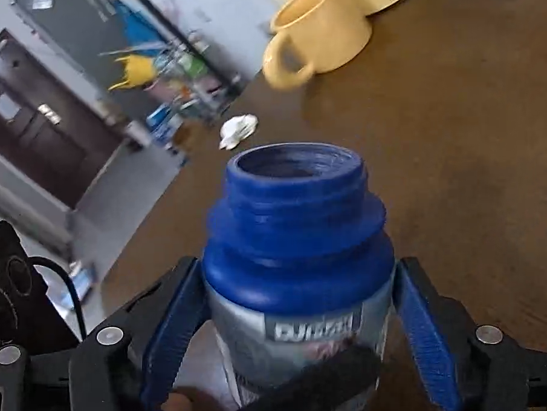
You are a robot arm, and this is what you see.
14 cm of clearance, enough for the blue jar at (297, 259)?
yes
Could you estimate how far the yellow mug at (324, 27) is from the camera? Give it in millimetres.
Around 369 mm.
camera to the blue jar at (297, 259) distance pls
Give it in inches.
Estimated at 3.6 in.
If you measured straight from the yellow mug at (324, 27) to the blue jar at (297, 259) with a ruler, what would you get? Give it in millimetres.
Roughly 324 mm in a straight line.
